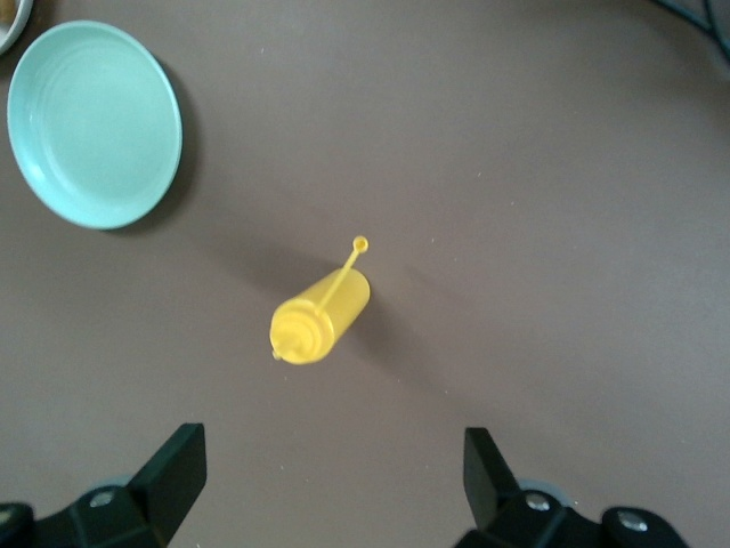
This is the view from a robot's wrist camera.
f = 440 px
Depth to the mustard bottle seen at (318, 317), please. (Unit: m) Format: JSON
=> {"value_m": 0.304}
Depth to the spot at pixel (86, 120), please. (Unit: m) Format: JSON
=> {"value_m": 0.462}
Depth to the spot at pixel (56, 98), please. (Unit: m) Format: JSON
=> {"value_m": 0.461}
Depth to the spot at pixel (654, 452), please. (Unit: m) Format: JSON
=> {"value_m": 0.415}
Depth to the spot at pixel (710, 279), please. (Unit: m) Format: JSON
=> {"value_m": 0.379}
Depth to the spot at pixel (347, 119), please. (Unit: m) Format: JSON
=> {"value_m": 0.415}
